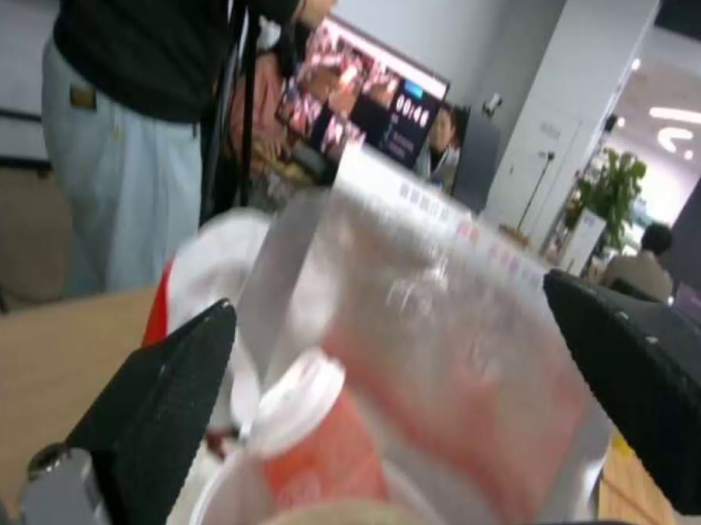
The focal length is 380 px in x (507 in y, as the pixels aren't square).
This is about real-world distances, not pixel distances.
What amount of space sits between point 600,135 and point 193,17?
4.612 meters

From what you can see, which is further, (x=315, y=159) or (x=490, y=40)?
(x=490, y=40)

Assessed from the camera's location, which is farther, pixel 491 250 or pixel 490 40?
pixel 490 40

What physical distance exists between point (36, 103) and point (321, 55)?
176.9 cm

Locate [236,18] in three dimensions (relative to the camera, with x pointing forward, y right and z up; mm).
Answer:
(919, -276, 445)

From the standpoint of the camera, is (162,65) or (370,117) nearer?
(162,65)

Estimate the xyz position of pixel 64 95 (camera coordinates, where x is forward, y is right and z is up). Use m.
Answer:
(0.727, -0.551, 0.242)

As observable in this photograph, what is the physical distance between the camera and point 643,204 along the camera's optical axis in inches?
160.58

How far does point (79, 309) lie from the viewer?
533 millimetres

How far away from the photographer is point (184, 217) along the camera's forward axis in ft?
2.796

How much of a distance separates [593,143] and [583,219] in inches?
27.48

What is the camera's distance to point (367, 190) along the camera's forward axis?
0.333 m

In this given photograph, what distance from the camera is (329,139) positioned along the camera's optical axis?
1338 mm

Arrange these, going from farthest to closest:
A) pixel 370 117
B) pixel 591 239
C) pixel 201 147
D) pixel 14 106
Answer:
pixel 591 239, pixel 14 106, pixel 370 117, pixel 201 147

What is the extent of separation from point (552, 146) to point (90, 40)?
441.0 centimetres

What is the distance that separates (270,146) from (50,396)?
1.154m

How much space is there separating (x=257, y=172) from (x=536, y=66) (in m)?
4.198

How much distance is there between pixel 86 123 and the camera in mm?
736

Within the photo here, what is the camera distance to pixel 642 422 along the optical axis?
83 mm

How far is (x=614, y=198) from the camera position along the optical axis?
3.911m

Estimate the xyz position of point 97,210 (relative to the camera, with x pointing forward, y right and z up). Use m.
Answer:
(0.790, -0.529, 0.082)

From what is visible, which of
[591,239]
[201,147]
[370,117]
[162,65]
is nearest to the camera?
[162,65]

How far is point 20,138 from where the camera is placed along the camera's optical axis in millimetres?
2109
